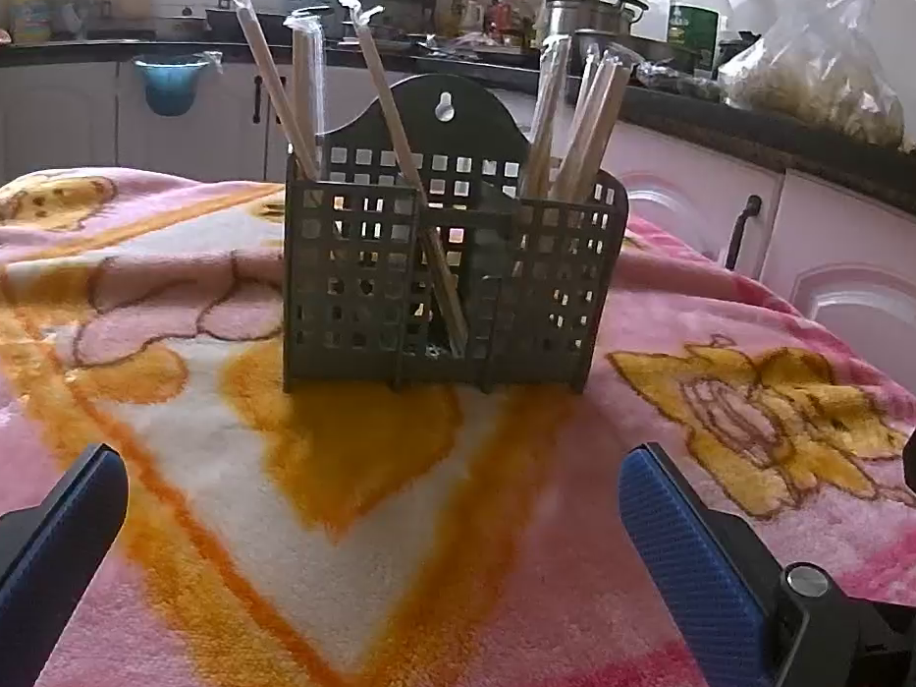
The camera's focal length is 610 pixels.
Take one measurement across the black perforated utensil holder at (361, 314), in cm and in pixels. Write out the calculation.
True span: about 17.7 cm
Edges: (453, 380), (458, 77)
Span in pixels = sqrt((458 - 453)^2 + (380 - 77)^2) = 303 px
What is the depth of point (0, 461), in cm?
22.2
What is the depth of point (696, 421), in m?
0.308
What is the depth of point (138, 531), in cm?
20.3
